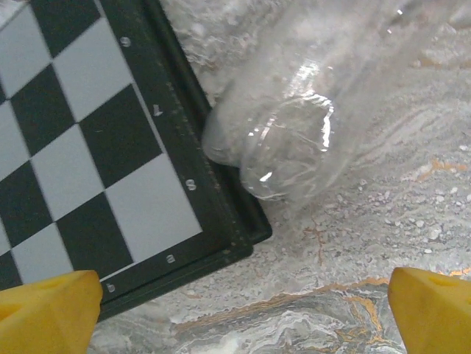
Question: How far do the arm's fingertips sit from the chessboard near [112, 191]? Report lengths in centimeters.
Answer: 8.8

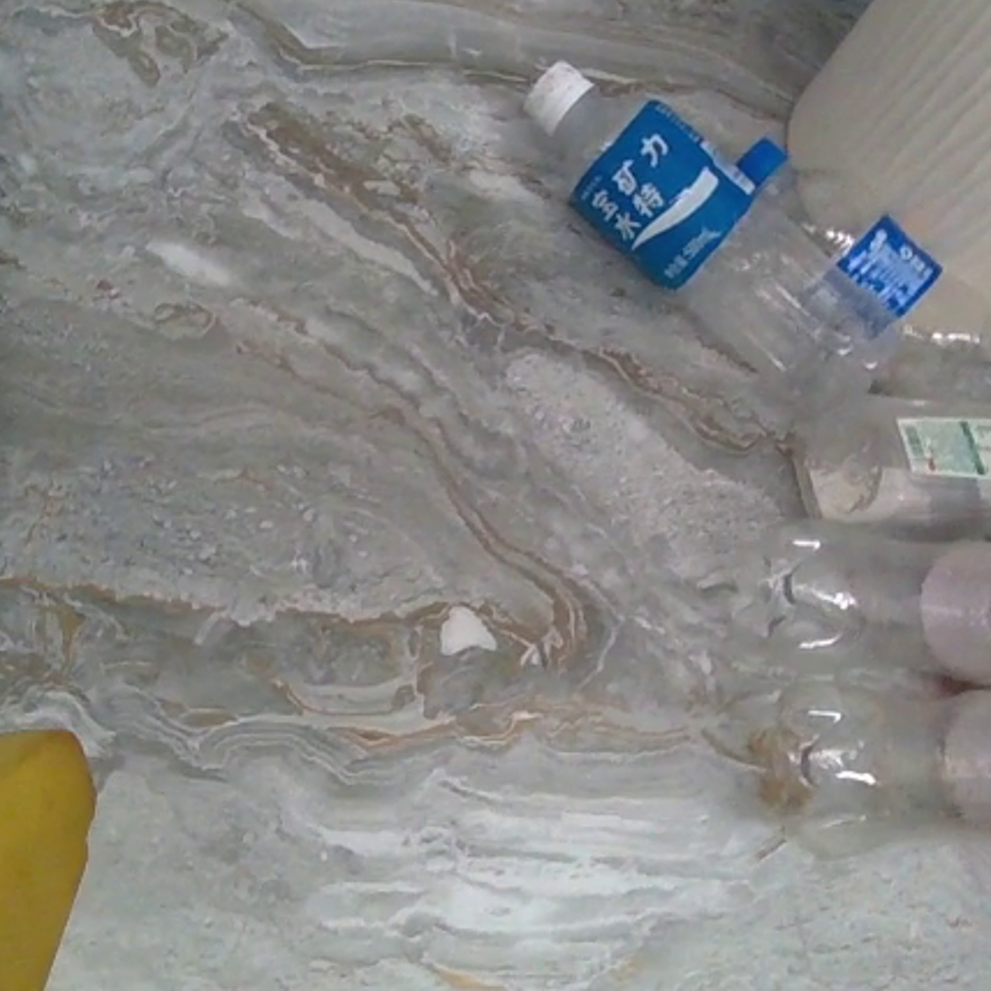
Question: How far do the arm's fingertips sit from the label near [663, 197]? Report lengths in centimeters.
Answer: 35.3

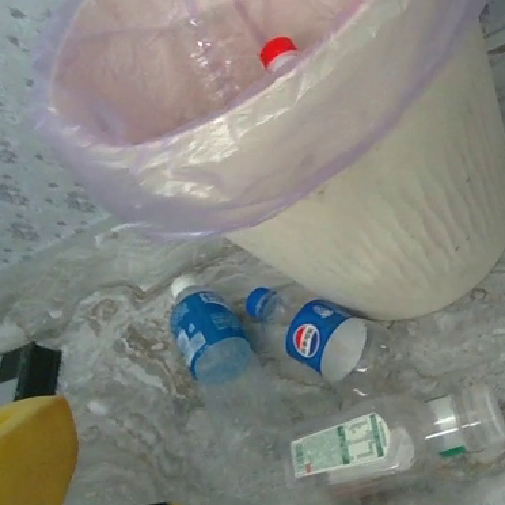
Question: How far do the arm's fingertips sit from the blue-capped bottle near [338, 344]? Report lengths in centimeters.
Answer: 34.3

